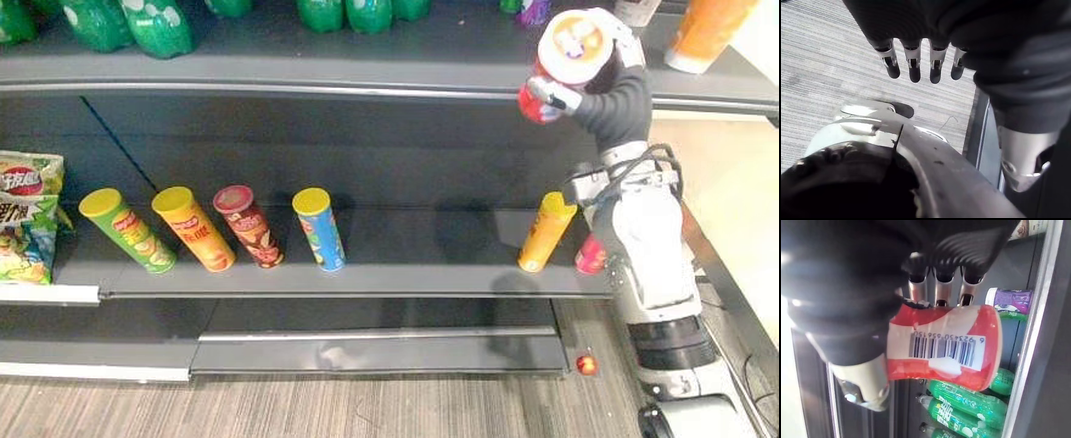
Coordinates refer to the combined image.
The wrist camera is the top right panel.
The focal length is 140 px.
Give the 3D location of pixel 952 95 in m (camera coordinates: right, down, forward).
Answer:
(0.101, -0.075, 0.603)

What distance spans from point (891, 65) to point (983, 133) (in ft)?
1.435

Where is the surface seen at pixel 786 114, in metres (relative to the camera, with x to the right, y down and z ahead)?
(-0.475, 0.004, 0.446)

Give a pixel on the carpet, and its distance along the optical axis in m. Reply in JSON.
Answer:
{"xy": [822, 59], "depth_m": 0.483}

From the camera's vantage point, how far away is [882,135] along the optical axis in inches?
4.35

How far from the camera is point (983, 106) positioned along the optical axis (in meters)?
0.540

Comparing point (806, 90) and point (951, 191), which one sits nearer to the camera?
point (951, 191)

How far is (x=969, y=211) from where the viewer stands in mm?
80

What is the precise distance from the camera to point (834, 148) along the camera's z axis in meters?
0.087

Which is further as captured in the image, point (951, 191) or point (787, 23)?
point (787, 23)

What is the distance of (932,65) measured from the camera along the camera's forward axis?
159mm

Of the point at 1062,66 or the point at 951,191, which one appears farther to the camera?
the point at 951,191

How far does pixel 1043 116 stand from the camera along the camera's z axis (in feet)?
0.204

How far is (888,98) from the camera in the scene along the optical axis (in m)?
0.531

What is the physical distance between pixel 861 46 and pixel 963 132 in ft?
1.763

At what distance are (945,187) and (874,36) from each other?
11.4 centimetres

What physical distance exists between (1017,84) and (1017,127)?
0.083 ft

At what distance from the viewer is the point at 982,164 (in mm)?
485
